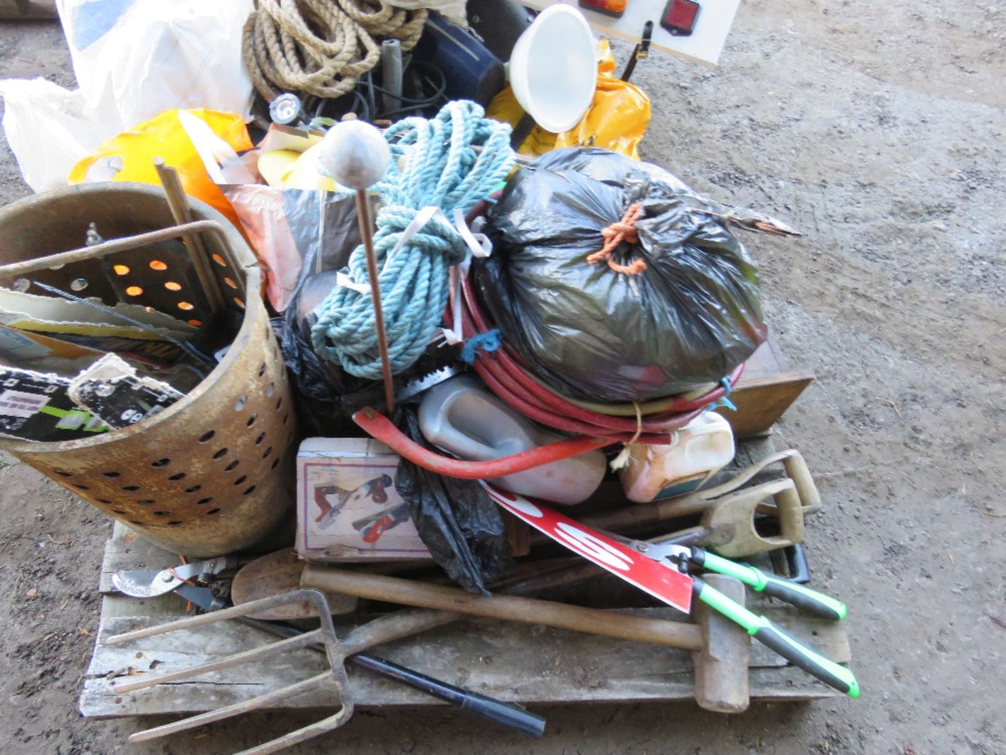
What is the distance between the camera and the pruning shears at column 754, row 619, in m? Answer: Around 1.335 metres.
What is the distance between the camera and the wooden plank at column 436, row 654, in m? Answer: Around 1.358 metres.
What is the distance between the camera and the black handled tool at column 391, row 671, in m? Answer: Around 1.321 metres.
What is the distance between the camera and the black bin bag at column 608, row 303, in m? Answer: Around 1.133 metres.
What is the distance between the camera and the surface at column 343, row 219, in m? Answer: Around 1.363 metres.
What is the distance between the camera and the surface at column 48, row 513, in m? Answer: Around 1.603 metres.
